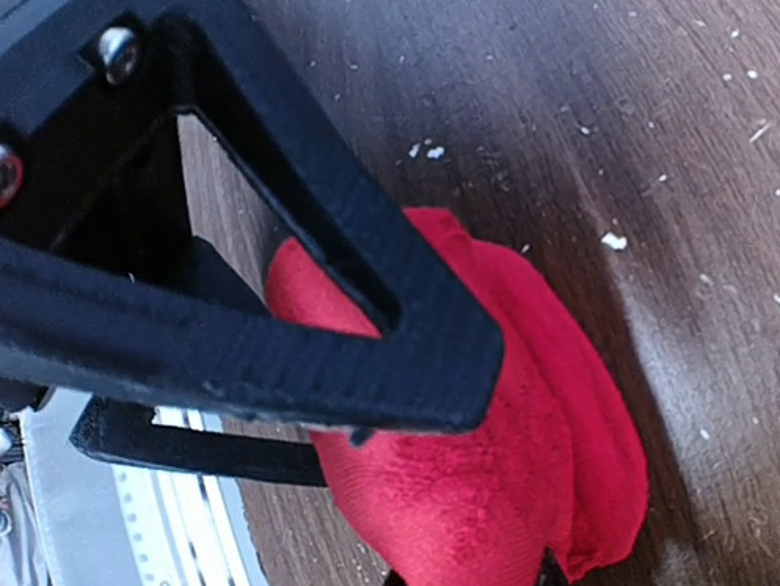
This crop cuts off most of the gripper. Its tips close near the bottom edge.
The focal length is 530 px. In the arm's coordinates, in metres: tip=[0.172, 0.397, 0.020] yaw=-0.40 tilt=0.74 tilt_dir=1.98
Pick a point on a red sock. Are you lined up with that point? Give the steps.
Red sock: pixel (460, 512)
Going straight down, the gripper lands at: (520, 544)
Error right in the image ≈ 0.013 m, after correcting for the viewing angle (in raw pixels, the point is left of the landing spot)
Error up in the image ≈ 0.022 m
Image right, in the arm's axes = (cos(yaw), sin(yaw)) = (cos(-0.40), sin(-0.40)) = (0.921, -0.389)
Image up, in the arm's axes = (-sin(yaw), cos(yaw)) = (0.389, 0.921)
Move = error right · image right + error up · image up = 0.013 · (0.921, -0.389) + 0.022 · (0.389, 0.921) = (0.021, 0.015) m
Goal = tip + move = (0.172, 0.397) + (0.021, 0.015) = (0.193, 0.412) m
Length of the move = √(0.021² + 0.015²) = 0.026 m
Lined up (within 0.02 m)? 0.026 ≥ 0.02, so no
